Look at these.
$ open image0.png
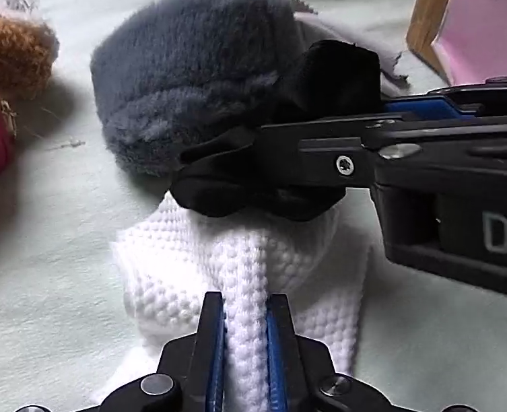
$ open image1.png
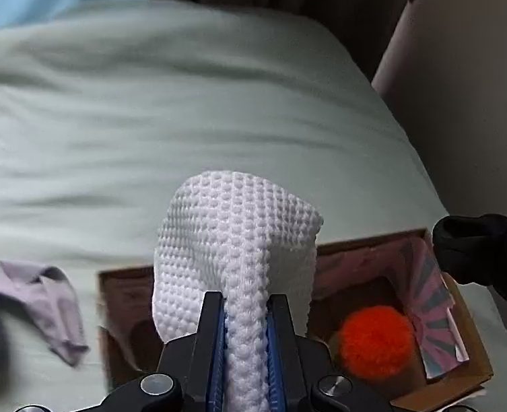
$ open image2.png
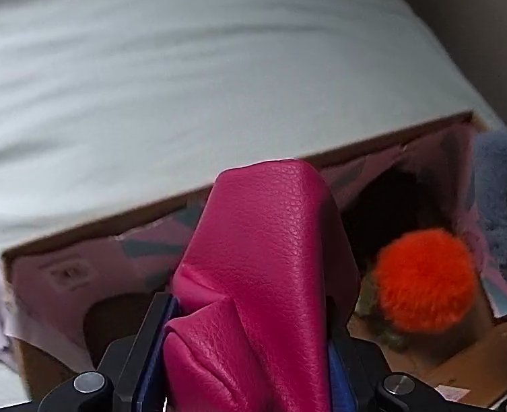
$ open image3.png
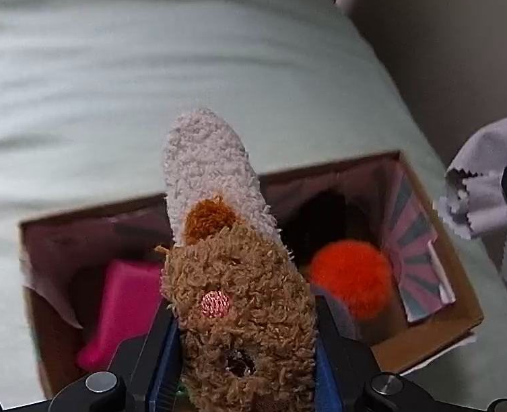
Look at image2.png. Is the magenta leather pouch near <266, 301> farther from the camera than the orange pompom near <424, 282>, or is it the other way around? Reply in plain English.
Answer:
Of the magenta leather pouch near <266, 301> and the orange pompom near <424, 282>, the one sitting further away is the orange pompom.
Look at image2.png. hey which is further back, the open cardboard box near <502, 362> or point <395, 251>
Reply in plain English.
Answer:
From the camera's viewpoint, the farther of the open cardboard box near <502, 362> and point <395, 251> is point <395, 251>.
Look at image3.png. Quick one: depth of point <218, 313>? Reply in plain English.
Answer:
The camera sees point <218, 313> at a depth of 9.9 centimeters.
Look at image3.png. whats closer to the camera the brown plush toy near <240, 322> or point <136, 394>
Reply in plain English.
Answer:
Of point <136, 394> and the brown plush toy near <240, 322>, the one nearer the lens is point <136, 394>.
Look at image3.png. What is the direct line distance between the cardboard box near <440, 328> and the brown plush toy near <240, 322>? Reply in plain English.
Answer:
The brown plush toy near <240, 322> lies at a distance from the cardboard box near <440, 328> of about 27.5 centimeters.
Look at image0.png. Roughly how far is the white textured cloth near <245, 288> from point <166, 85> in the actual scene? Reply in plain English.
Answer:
The distance of the white textured cloth near <245, 288> from point <166, 85> is about 7.4 centimeters.
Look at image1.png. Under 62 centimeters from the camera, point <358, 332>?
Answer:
yep
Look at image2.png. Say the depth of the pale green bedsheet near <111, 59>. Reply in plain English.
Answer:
From the lens, the pale green bedsheet near <111, 59> is about 37.3 centimeters away.
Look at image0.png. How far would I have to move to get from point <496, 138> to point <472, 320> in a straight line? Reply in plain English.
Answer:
distance from point <496, 138> to point <472, 320> is roughly 10.9 centimeters
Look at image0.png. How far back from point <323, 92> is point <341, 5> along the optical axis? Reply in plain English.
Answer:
Relative to the camera, point <341, 5> is deeper than point <323, 92> by 15.9 centimeters.
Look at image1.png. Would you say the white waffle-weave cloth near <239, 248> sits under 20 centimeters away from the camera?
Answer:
yep
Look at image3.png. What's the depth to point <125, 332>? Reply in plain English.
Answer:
Relative to the camera, point <125, 332> sits at a depth of 26.8 centimeters.
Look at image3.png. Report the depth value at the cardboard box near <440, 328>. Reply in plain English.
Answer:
From the lens, the cardboard box near <440, 328> is about 30.9 centimeters away.
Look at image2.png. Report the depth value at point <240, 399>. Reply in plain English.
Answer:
Point <240, 399> sits 8.2 centimeters from the camera.
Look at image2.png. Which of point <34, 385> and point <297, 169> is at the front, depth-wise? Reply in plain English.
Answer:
Checking point <34, 385> against point <297, 169>, the one with less depth is point <297, 169>.
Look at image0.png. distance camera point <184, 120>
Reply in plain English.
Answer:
The depth of point <184, 120> is 14.0 centimeters.
